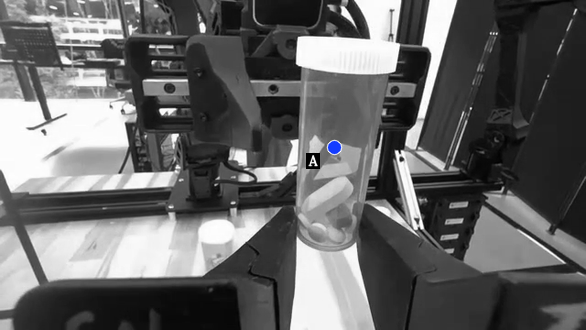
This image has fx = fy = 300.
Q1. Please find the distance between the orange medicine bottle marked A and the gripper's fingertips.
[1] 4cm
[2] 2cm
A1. [1]

